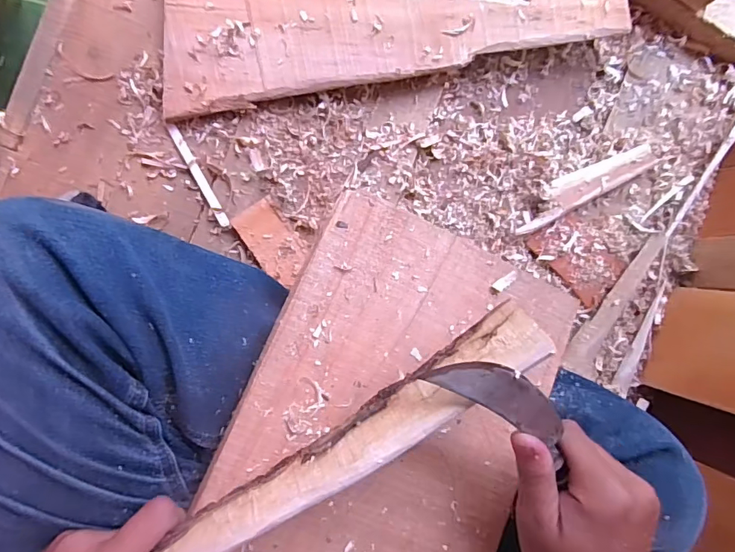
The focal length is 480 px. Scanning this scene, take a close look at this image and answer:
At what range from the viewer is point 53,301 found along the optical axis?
229 mm

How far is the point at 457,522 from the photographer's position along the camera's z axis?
31.6 centimetres

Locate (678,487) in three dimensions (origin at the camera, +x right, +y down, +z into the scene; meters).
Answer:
(0.222, 0.151, 0.341)

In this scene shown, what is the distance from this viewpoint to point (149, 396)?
10.18 inches

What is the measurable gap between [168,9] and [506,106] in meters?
0.347

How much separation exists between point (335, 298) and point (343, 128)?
0.804 feet

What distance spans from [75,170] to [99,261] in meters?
0.251

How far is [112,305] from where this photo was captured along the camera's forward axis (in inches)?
9.84

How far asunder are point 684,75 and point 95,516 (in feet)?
2.269

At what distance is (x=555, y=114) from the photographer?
1.756 ft

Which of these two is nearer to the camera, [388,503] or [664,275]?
[388,503]

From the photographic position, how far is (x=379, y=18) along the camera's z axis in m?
0.463

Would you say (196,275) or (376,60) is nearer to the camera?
(196,275)

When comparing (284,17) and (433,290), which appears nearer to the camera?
(433,290)

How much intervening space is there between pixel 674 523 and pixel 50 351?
0.414 metres

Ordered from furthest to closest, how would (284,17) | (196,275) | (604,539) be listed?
(284,17) > (196,275) > (604,539)

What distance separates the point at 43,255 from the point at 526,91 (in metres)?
0.484

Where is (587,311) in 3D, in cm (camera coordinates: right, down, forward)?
(24.2, 4.0, 52.9)

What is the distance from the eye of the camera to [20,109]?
1.419ft

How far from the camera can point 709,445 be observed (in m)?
0.470

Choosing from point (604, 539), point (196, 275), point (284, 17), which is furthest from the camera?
point (284, 17)

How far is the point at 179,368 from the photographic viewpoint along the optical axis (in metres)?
0.268

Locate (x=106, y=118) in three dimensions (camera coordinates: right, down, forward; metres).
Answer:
(-0.245, -0.148, 0.447)
